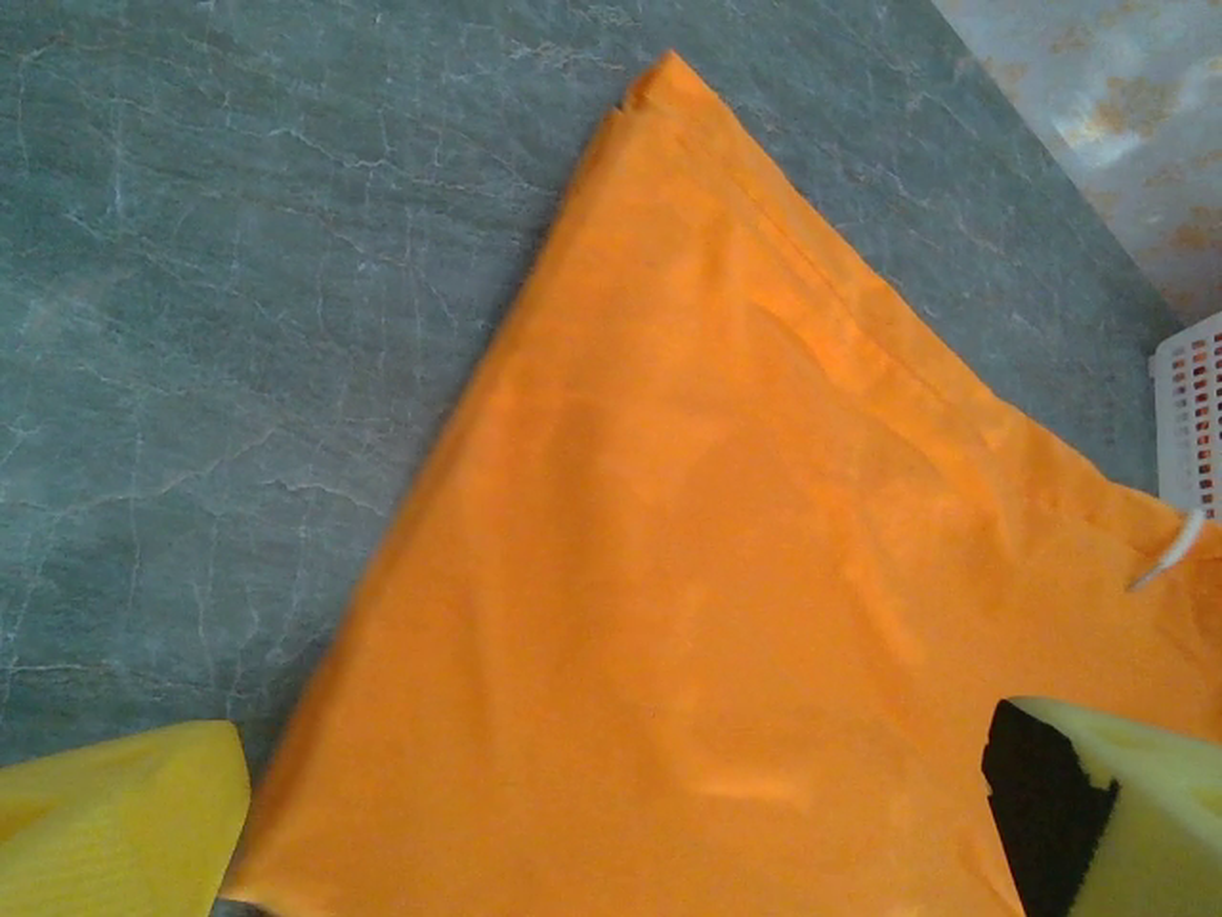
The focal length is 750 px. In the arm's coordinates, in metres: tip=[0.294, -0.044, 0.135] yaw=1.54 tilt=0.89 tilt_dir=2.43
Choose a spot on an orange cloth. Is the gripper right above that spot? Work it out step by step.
Orange cloth: at (715, 581)
Going straight down, the gripper lands at: (322, 674)
Gap right in the picture ≈ 0.125 m
Gap up in the picture ≈ 0.025 m
Picture right, in the arm's axes = (cos(yaw), sin(yaw)) = (cos(1.54), sin(1.54)) = (0.031, 1.000)
Picture up, in the arm's axes = (-sin(yaw), cos(yaw)) = (-1.000, 0.031)
Move = gap right · picture right + gap up · picture up = 0.125 · (0.031, 1.000) + 0.025 · (-1.000, 0.031) = (-0.021, 0.126) m
Goal = tip + move = (0.294, -0.044) + (-0.021, 0.126) = (0.273, 0.082) m
Distance to move = √((-0.021)² + 0.126²) = 0.128 m
Lined up (within 0.02 m)? 0.128 ≥ 0.02, so no
